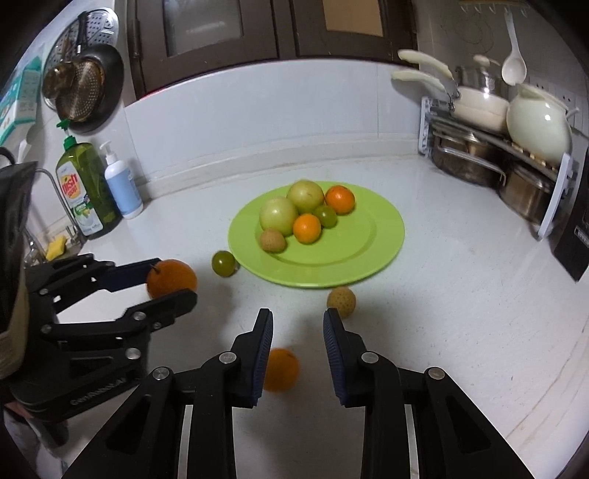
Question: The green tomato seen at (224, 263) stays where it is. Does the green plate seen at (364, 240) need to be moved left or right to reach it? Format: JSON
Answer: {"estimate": "left"}

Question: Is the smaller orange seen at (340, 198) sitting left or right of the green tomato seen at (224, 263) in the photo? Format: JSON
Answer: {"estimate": "right"}

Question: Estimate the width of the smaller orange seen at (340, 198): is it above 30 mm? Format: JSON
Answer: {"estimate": true}

